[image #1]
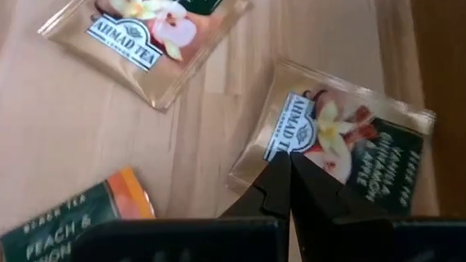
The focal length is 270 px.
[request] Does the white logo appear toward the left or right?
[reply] Left
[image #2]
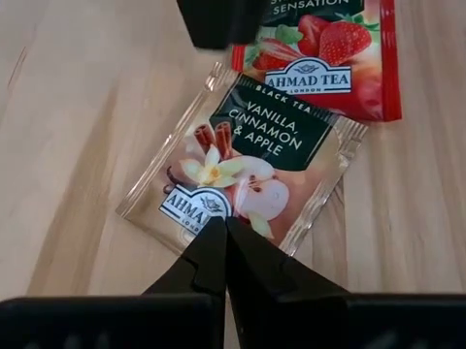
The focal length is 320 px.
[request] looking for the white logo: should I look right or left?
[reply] Right
